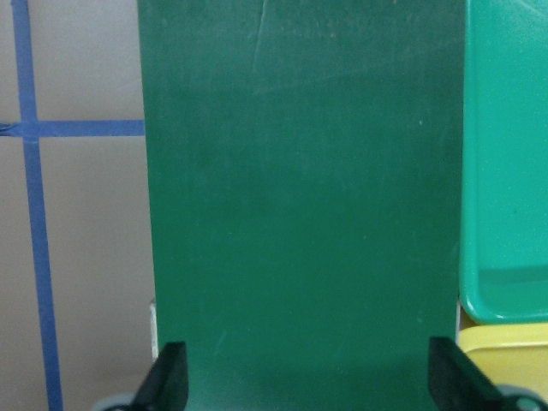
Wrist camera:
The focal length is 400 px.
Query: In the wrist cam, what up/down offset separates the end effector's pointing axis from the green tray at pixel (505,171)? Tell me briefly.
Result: Offset is 6.8 cm up.
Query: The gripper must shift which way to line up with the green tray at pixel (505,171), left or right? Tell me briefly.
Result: Right, I think.
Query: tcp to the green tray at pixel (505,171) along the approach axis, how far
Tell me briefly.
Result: Something like 11.1 cm.
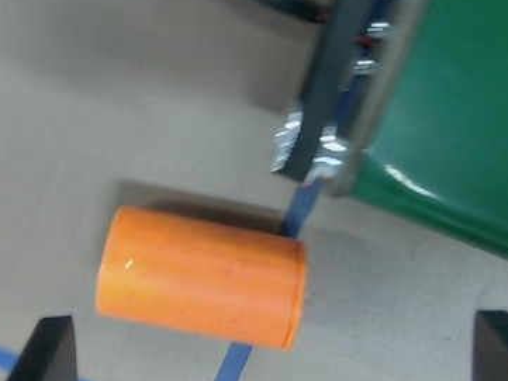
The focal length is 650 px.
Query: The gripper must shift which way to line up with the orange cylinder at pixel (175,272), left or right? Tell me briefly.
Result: Left, I think.
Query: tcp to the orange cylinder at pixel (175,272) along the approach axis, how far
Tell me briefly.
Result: Something like 9.4 cm.
